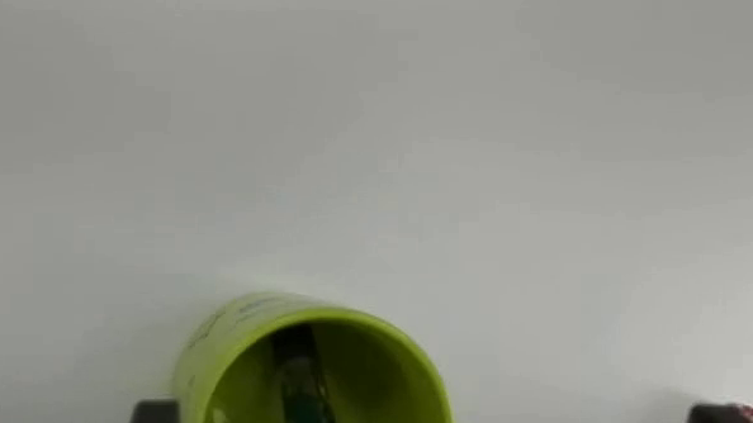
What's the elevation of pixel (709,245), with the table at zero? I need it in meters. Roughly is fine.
Approximately 0.00 m
